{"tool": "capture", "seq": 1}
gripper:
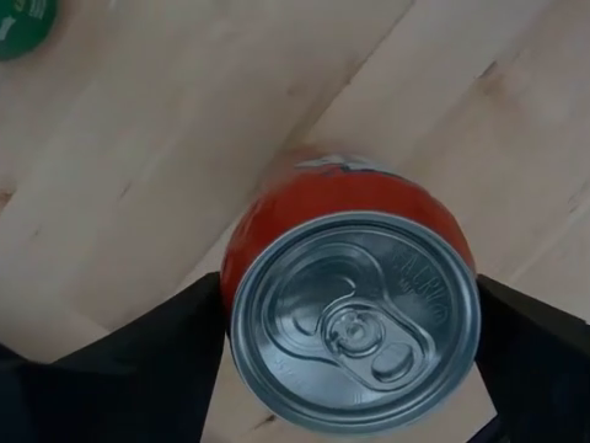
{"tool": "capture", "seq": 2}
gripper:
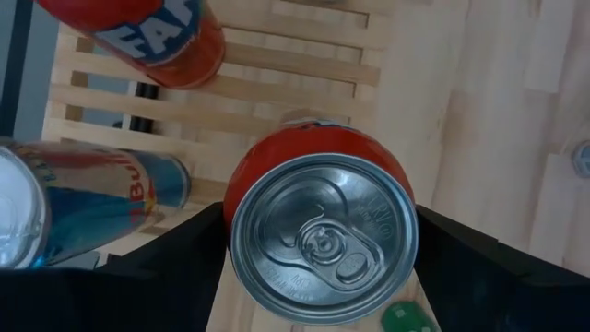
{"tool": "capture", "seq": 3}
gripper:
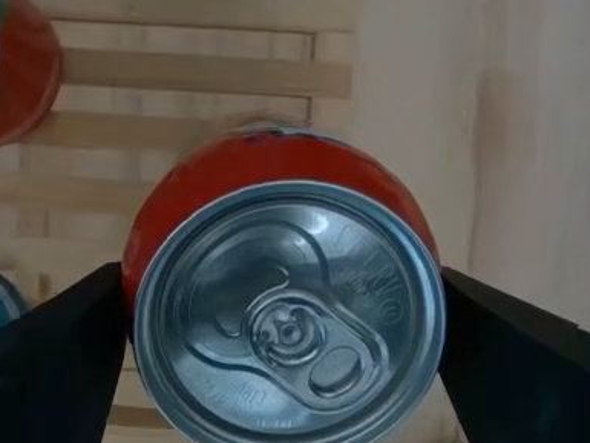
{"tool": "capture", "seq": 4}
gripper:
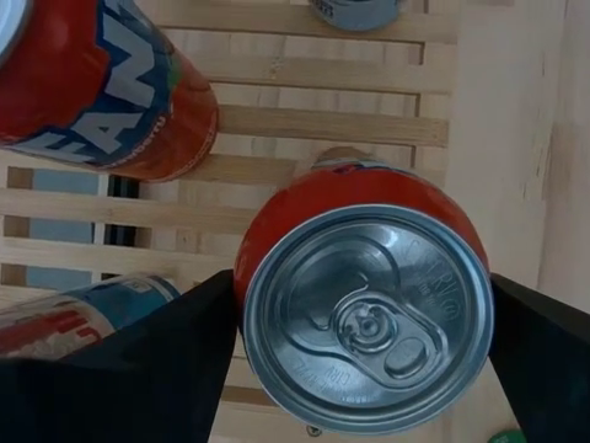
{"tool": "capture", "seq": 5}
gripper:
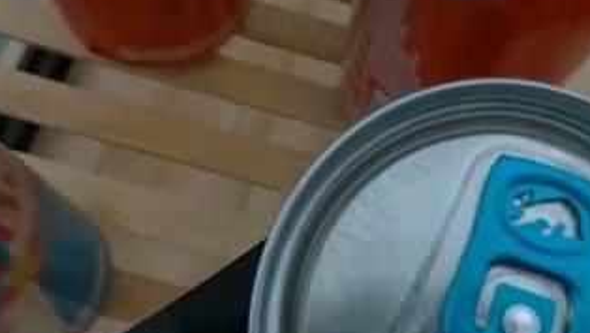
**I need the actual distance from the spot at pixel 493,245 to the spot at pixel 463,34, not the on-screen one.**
It's about 7 cm.

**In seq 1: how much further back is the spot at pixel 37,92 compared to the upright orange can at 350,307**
Something like 10 cm.

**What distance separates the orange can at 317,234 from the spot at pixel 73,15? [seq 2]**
Roughly 13 cm in a straight line.

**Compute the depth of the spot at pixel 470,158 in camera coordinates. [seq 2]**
39 cm, roughly.

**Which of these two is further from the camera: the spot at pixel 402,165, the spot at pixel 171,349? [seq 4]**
The spot at pixel 402,165 sits farther back.

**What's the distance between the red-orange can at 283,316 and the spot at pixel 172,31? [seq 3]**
They're about 16 cm apart.

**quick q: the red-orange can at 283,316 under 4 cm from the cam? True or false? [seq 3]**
false

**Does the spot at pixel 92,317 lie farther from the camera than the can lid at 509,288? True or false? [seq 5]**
true

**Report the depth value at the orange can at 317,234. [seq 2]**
Around 9 cm.

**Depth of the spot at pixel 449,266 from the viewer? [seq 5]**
Looks like 6 cm.

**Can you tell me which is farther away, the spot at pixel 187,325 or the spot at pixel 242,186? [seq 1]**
Farther: the spot at pixel 242,186

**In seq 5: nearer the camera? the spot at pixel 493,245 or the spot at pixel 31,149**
The closer one is the spot at pixel 493,245.

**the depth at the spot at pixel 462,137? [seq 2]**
Looks like 39 cm.

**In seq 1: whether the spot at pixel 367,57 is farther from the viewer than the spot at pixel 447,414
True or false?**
false

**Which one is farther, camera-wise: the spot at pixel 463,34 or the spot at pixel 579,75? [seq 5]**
The farther one is the spot at pixel 579,75.

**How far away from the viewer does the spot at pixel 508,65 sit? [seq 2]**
The depth is 39 cm.

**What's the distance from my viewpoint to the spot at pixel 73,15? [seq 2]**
Around 12 cm.

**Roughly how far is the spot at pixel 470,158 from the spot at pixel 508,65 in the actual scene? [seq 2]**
Estimated: 13 cm.

